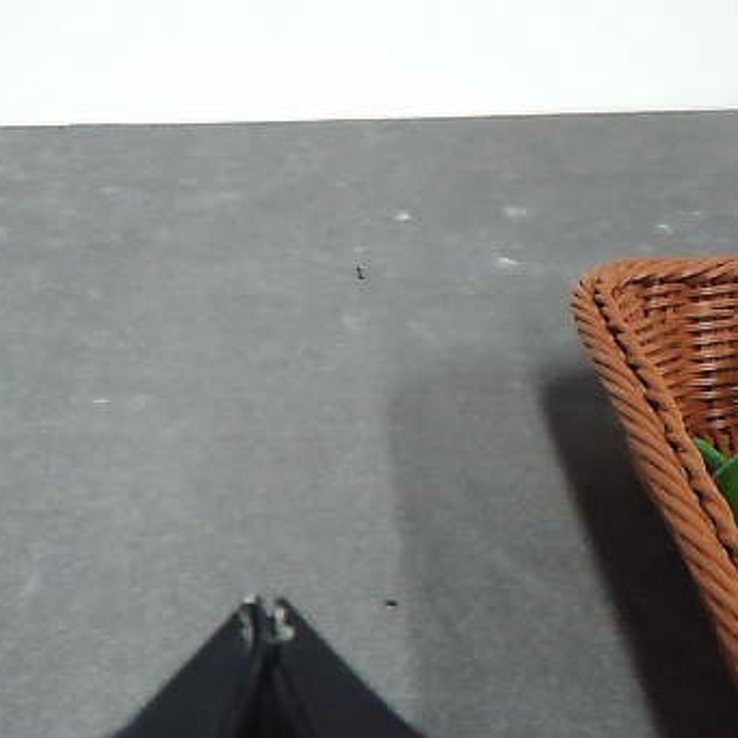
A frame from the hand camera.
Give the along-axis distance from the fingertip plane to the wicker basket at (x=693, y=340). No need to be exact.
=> Approx. 23cm.
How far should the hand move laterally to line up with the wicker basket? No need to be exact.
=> Best guess: 15cm right.
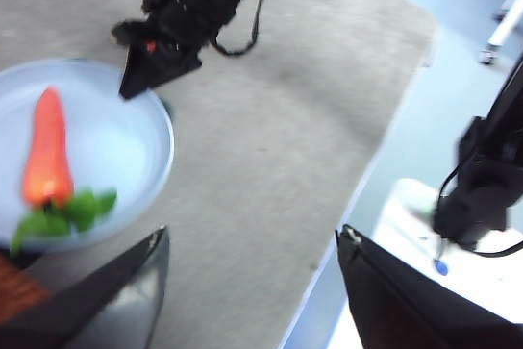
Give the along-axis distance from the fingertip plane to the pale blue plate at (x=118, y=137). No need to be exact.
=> Approx. 36cm.
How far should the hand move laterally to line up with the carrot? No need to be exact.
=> Best guess: 19cm left.
